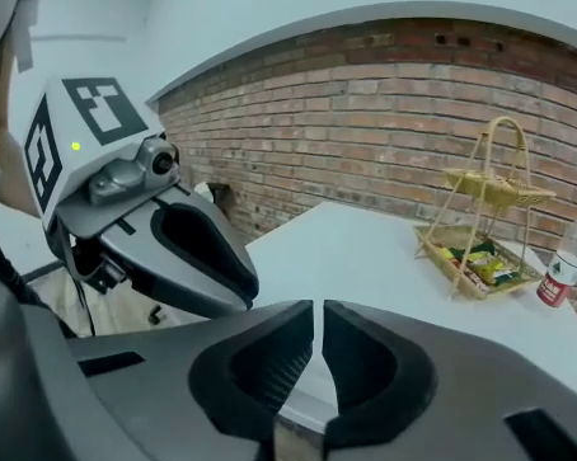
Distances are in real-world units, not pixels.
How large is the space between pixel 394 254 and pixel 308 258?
20.9 cm

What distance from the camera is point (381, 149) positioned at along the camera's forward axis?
56.6cm

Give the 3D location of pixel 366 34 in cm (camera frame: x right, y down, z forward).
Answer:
(24.5, -65.9, 42.3)

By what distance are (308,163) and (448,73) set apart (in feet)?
1.974

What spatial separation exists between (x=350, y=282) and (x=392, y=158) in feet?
1.502

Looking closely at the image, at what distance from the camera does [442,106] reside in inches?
15.46

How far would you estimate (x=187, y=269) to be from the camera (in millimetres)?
116

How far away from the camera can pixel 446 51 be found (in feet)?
1.010

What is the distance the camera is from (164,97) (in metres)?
1.407

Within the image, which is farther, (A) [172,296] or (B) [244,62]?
(B) [244,62]

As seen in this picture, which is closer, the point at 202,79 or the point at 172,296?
the point at 172,296

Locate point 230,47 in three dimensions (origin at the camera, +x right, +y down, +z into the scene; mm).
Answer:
(-286, -795, 630)

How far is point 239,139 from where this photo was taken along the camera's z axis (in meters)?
0.970

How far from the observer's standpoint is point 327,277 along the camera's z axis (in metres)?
0.373

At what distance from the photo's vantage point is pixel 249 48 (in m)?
0.643

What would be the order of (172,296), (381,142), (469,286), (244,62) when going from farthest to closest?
1. (244,62)
2. (381,142)
3. (469,286)
4. (172,296)

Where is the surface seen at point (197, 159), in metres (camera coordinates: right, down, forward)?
(-0.682, -0.509, 1.318)

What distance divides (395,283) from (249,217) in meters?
0.941

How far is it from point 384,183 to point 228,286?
2.093 feet

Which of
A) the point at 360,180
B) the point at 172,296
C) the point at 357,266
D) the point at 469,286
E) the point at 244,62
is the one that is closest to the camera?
the point at 172,296

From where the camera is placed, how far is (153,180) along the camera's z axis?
0.126 meters

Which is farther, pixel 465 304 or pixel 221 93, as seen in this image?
pixel 221 93

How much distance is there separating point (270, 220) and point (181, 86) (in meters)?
1.298
